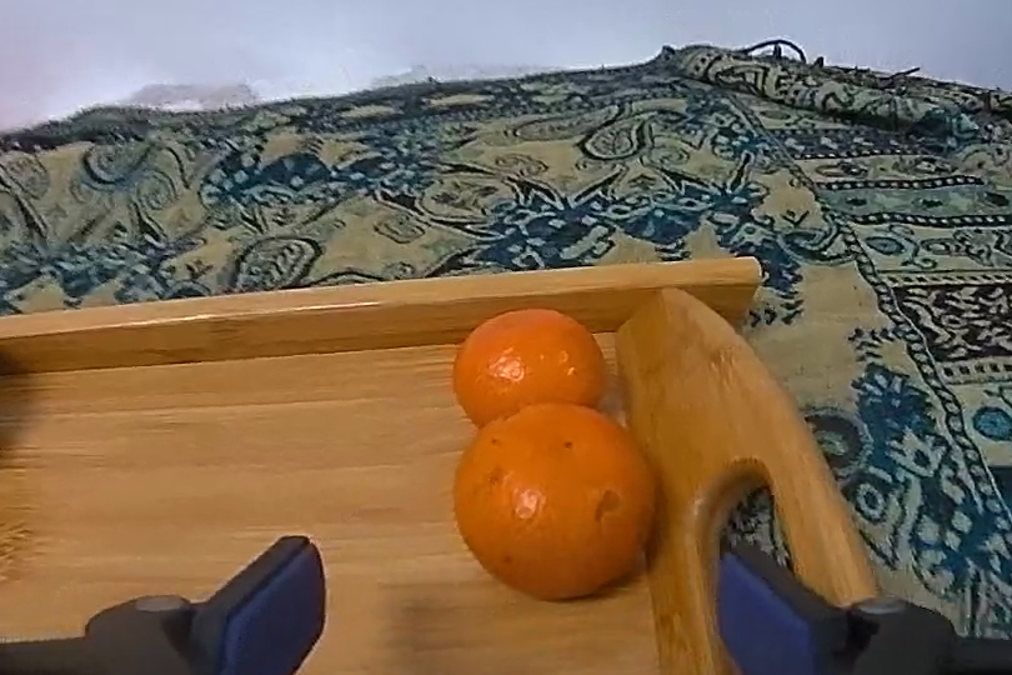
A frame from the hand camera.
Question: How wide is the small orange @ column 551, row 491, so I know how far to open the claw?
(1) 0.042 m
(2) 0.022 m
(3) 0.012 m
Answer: 1

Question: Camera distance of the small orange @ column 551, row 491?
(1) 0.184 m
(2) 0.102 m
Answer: 1

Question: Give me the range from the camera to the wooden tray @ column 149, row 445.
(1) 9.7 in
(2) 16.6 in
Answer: 1

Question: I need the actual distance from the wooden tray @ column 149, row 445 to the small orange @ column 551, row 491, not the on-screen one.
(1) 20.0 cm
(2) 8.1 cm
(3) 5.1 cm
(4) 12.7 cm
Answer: 4

